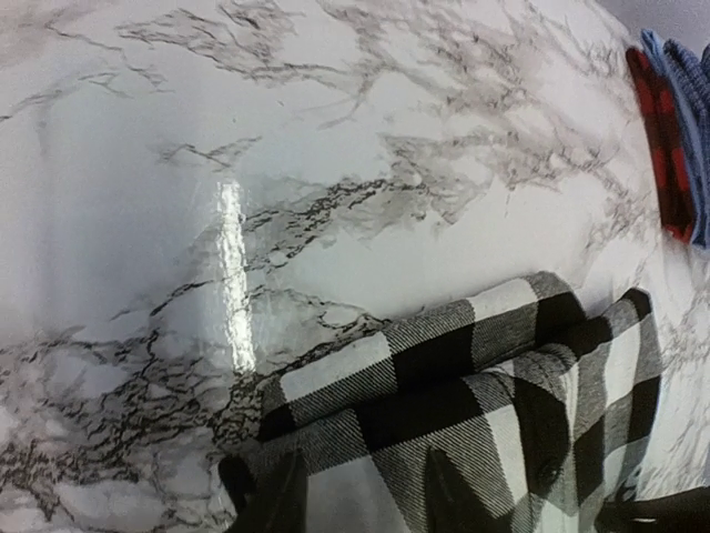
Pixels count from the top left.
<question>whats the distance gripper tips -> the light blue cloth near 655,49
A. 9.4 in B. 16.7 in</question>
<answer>B</answer>
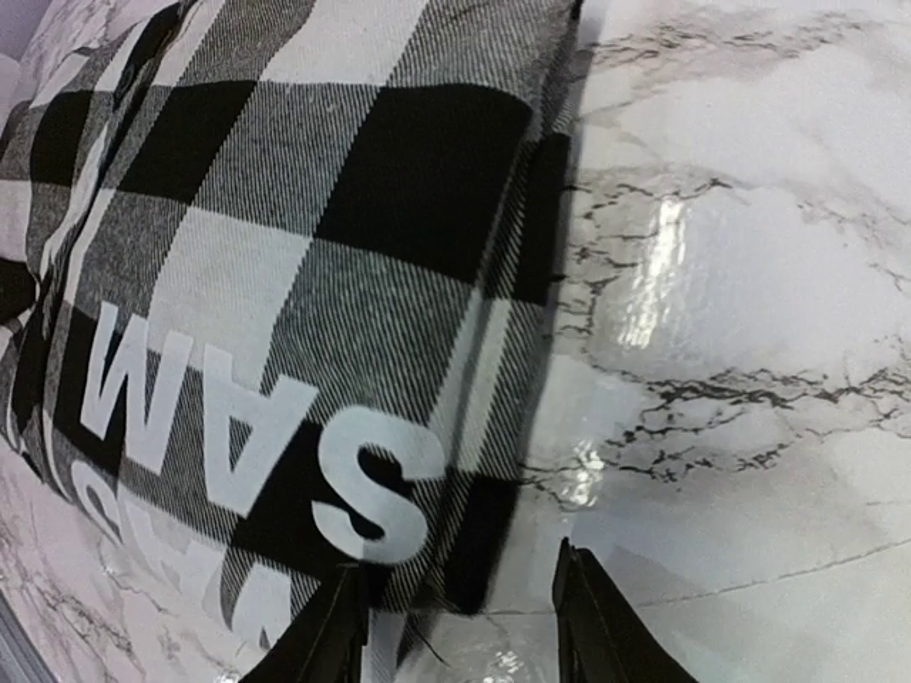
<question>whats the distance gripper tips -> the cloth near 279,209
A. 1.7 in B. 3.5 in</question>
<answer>B</answer>
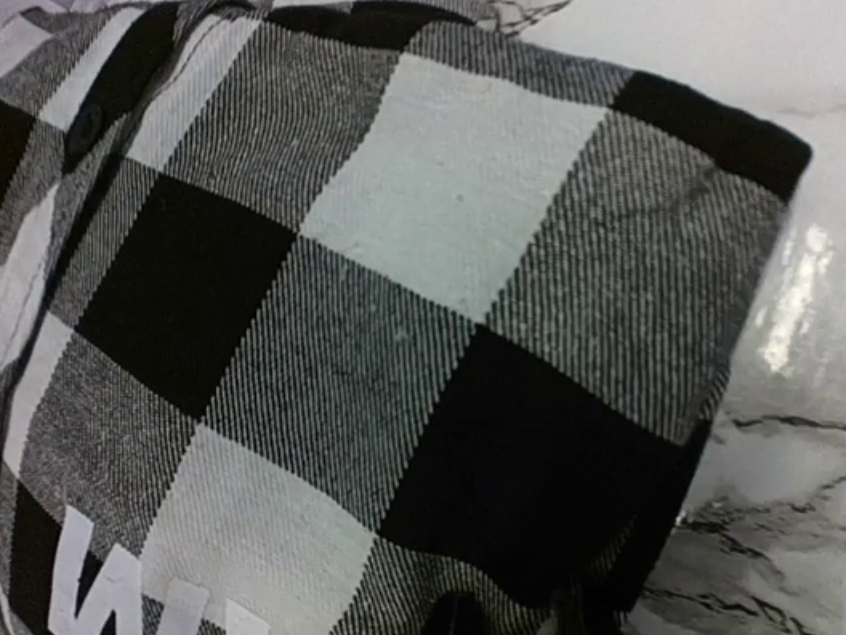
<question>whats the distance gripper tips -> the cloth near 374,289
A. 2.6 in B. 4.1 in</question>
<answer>A</answer>
